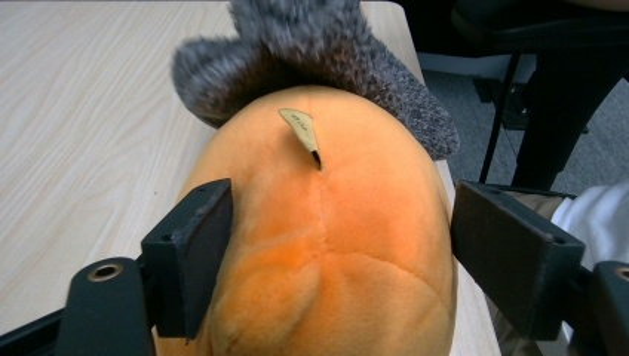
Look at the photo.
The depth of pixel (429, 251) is 79 millimeters.
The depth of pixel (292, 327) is 68 millimeters.
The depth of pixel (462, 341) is 158 millimeters.
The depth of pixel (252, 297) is 70 millimeters.
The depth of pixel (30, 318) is 170 millimeters.
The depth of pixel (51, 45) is 363 millimeters.
